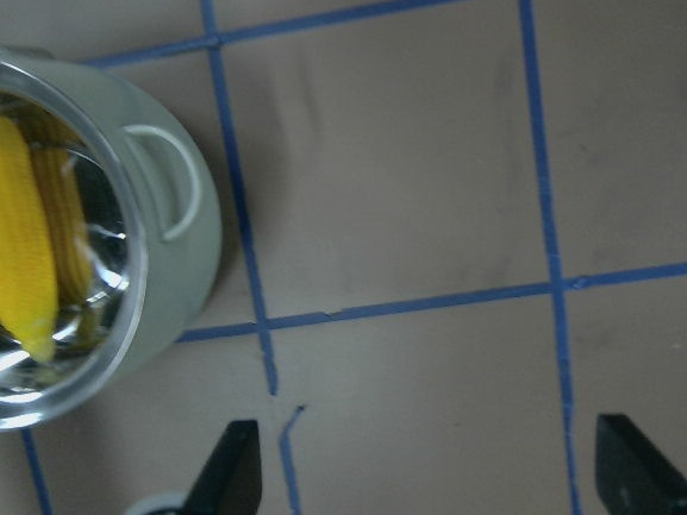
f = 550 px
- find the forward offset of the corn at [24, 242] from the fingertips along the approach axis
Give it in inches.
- about 8.9in
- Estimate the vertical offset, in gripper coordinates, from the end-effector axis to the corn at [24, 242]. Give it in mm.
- up 27mm
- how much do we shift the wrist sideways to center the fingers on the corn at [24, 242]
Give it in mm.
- left 265mm
